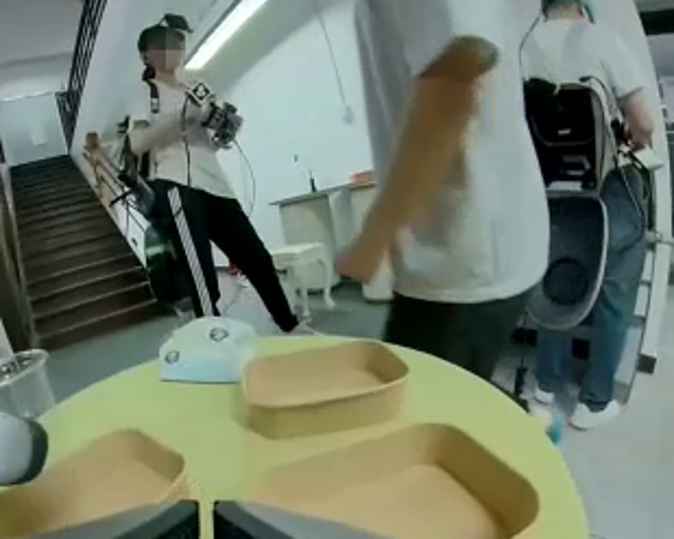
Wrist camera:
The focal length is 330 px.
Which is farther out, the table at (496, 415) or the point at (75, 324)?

point at (75, 324)

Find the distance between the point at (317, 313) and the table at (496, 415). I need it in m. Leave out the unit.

1.77

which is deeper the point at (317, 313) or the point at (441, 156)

point at (317, 313)

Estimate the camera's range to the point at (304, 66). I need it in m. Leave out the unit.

2.60

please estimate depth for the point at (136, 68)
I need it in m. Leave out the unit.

2.48

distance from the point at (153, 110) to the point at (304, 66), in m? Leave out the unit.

1.90

